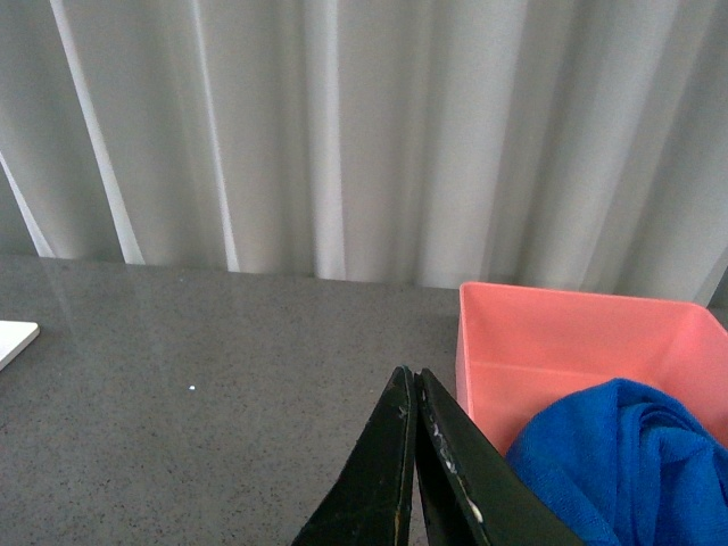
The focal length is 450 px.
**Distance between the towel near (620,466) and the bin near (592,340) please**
Close to 178 mm.

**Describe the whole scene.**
A pink bin holding a crumpled blue cloth sits on the right of a dark grey surface. Pale grey curtains hang behind it, and part of a white object shows at the left edge. The dark jaws of a gripper reach in from the bottom.

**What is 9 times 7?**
It's 63.

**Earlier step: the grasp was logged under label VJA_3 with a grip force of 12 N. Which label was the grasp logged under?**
The grasp was logged under label VJA_3.

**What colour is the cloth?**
The cloth is blue.

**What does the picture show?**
It shows a dark gripper over a grey surface, next to a pink bin with a blue cloth in it.

